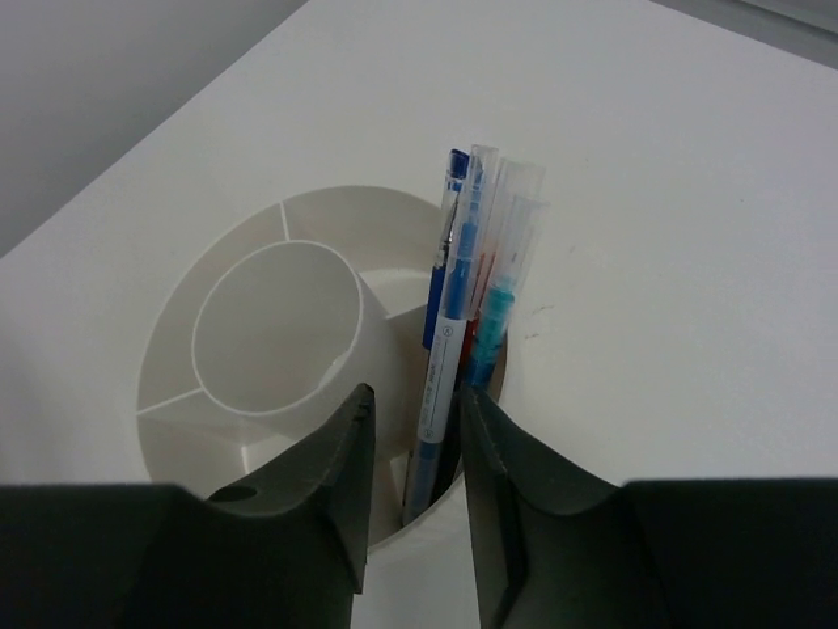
Prompt: Relative to my fingertips, how far to the side is the blue pen @ (458, 160), in inches?
Response: In the left-right direction, the blue pen @ (458, 160) is displaced from the claw by 0.5 inches right.

Prompt: What's the forward offset of the blue pen @ (458, 160) from the fingertips along the tool axis, in inches?
Response: Along the tool axis, the blue pen @ (458, 160) sits beyond the tool tip by 2.3 inches.

